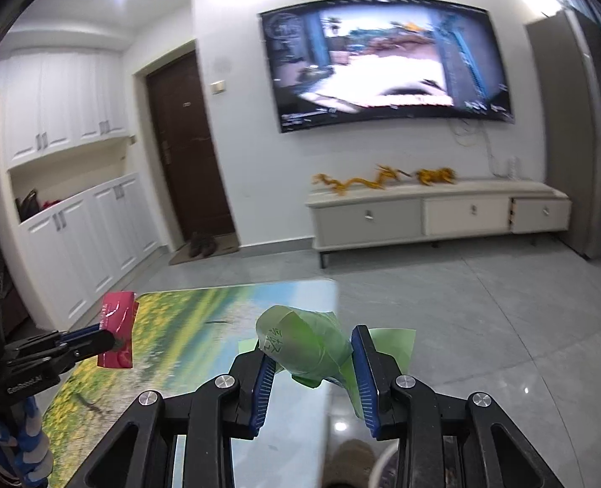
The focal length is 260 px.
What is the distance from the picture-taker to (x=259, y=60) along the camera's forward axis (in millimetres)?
1340

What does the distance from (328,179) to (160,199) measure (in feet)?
6.01

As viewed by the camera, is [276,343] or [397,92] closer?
[276,343]

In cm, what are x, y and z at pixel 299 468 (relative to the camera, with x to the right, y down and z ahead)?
(-0.5, 23.1, 19.3)

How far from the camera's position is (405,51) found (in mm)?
1126

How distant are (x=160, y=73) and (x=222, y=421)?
3.03 meters

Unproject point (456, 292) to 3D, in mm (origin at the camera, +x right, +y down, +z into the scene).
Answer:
(740, 218, 1061)

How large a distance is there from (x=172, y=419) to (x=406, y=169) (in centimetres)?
168.3

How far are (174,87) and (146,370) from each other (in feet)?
8.72

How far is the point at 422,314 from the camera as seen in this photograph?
988 millimetres

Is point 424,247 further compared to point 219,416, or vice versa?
point 424,247

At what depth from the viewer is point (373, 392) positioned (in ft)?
0.23

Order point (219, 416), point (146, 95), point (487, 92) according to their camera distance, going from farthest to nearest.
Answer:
point (146, 95) > point (487, 92) > point (219, 416)

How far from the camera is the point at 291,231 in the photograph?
1812 millimetres

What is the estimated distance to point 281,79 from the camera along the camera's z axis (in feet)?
4.32

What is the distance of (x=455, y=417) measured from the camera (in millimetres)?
55

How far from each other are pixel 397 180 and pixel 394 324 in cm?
88.0

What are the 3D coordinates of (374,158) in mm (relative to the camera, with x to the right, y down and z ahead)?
(448, -536, 1502)

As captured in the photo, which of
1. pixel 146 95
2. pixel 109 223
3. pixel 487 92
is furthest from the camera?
pixel 146 95

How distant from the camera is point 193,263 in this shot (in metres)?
2.08

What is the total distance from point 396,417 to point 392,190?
142.7 cm

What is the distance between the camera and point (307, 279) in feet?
4.83

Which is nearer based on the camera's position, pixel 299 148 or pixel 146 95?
pixel 299 148
